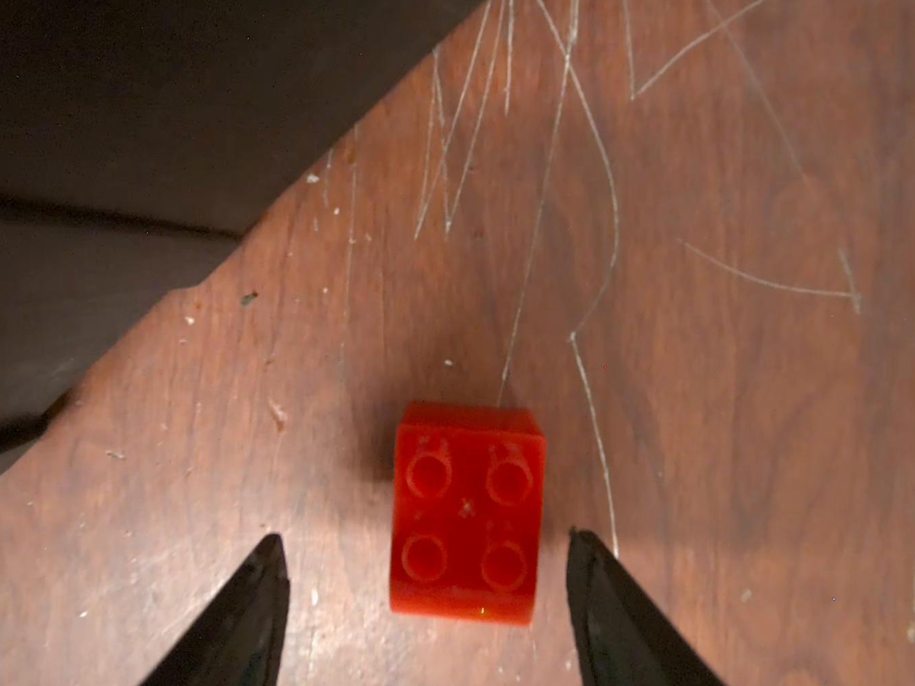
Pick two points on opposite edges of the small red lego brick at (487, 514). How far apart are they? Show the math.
Real span ≈ 3.2 cm
Edges: (394, 508), (541, 519)
Apparent span = √((541 - 394)² + (519 - 508)²) = 147 px
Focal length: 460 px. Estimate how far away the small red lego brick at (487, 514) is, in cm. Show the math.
Depth = focal length × real span / apparent span = 460 × 3.2 / 147 = 10.0 cm
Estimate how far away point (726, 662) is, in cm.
12.0
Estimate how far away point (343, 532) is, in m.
0.122
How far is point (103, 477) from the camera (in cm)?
12.4
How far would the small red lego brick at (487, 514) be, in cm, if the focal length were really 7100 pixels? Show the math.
Depth = focal length × real span / apparent span = 7100 × 3.2 / 147 = 154.6 cm
